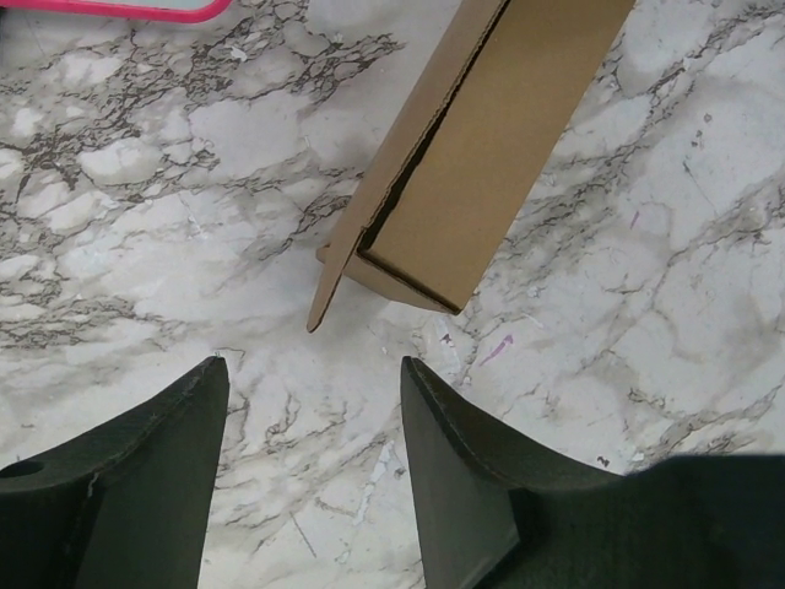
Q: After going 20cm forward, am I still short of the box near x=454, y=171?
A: Nope.
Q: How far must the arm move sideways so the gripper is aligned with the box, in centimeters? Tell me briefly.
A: 5.3cm right to line up with the box.
